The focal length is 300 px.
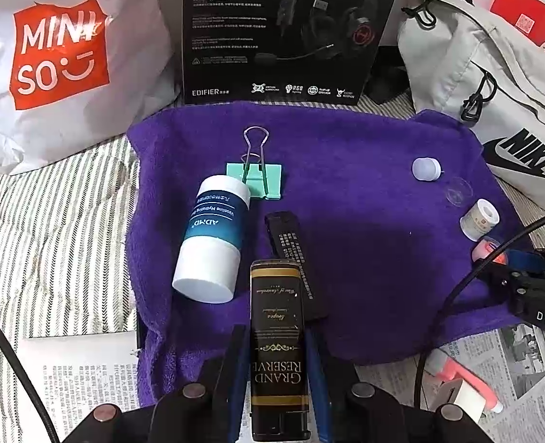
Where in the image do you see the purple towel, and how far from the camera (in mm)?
[378,243], 215 mm

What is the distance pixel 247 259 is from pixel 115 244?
99 mm

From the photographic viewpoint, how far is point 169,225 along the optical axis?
18.1 centimetres

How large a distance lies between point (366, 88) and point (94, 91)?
0.336 meters

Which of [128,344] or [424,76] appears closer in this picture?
[128,344]

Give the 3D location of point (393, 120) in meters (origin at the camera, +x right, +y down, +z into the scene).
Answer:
(0.121, -0.105, 0.270)

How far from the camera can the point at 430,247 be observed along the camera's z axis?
0.220 meters

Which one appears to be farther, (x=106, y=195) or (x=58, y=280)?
(x=106, y=195)

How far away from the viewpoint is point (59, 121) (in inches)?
7.63

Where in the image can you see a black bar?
(289, 257)

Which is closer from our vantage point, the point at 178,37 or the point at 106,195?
the point at 106,195

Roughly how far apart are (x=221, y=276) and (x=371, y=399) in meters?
0.102

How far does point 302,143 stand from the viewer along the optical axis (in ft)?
0.865

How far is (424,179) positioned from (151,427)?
0.954 ft

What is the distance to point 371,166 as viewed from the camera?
26.7 centimetres

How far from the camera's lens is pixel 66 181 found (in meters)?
0.223

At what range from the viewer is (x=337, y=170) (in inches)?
10.06

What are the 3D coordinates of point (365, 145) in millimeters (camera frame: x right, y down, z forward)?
(90, -76, 275)

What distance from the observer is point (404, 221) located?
0.762 feet

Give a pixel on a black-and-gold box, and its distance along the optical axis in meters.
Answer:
(279,348), 0.109 meters

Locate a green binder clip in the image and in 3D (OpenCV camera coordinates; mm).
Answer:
[258, 175], at (-11, -34, 219)

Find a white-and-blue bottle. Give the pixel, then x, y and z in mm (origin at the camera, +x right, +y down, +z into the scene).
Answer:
(212, 238), at (-33, 9, 160)
